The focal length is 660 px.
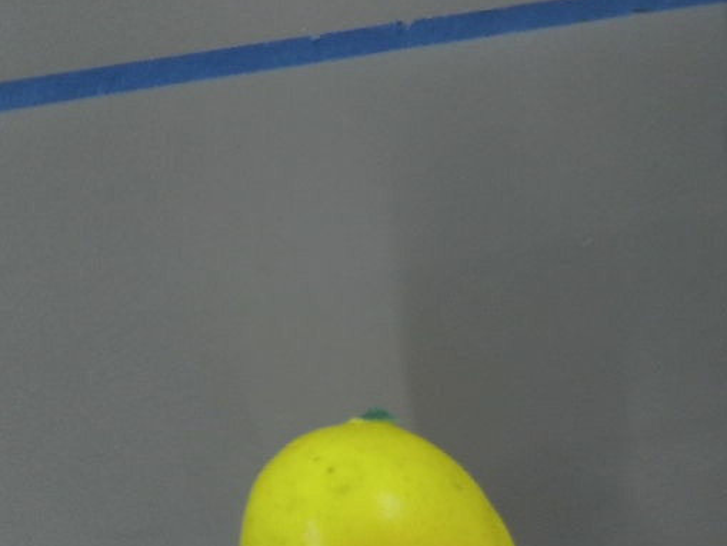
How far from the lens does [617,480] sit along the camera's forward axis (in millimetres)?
276

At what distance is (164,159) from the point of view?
0.27 m

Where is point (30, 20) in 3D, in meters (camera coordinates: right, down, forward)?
(-0.134, -0.102, 0.265)

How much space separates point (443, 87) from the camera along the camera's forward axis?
0.28 m

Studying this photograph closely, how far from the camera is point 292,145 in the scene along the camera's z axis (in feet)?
0.89

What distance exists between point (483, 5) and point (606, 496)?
0.21 meters

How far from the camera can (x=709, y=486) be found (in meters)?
0.28

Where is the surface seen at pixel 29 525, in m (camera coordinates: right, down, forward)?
(-0.135, 0.102, 0.261)

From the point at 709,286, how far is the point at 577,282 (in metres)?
0.06

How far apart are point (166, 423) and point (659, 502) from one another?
0.21 m

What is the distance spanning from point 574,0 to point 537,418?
6.89 inches

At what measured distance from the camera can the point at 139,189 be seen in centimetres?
26.7

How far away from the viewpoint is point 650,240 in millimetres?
281

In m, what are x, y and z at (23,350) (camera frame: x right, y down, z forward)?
(-0.137, 0.031, 0.262)

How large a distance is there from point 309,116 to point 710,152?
16.9cm

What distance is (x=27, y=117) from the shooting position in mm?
264

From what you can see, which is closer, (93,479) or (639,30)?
(93,479)

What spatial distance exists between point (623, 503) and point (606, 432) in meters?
0.03

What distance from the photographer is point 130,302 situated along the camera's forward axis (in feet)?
0.87
